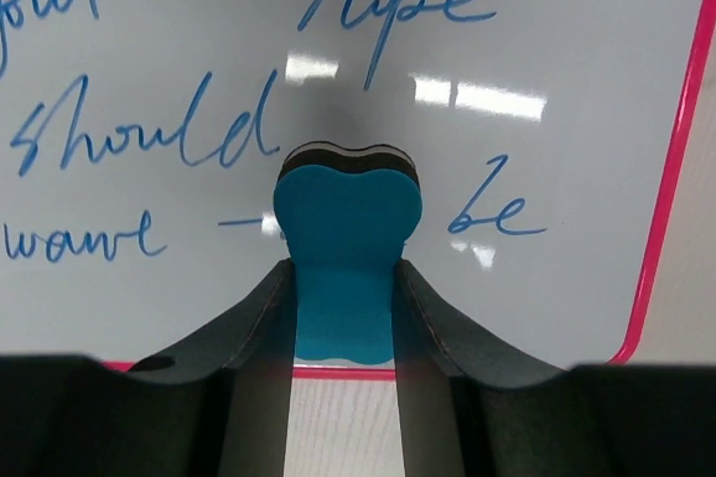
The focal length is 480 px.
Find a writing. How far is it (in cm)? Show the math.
Location: (58, 242)
Endpoints: (5, 247), (146, 234)
Span in pixels = √((146 - 5)² + (247 - 234)²) = 142 px
Real span ≈ 6.4 cm
Distance = focal length · real span / span in pixels = 480 · 6.4 / 142 = 21.6 cm
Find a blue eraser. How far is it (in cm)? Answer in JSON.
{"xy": [348, 203], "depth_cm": 13.2}
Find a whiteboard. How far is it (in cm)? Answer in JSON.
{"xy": [144, 58], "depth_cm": 18.2}
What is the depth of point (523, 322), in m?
0.214
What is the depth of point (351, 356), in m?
0.155
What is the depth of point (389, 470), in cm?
24.4
